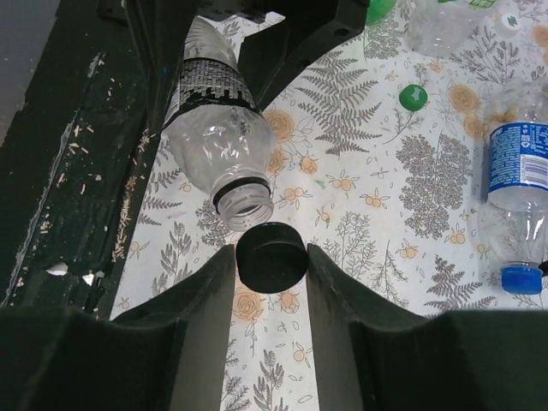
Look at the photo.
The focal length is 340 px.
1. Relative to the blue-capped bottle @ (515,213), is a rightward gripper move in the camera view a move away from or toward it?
Toward.
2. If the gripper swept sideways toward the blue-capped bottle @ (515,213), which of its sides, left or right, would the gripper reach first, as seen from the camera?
Left.
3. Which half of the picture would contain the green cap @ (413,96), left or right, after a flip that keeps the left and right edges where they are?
Right.
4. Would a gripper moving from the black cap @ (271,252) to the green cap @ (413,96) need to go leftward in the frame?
No.
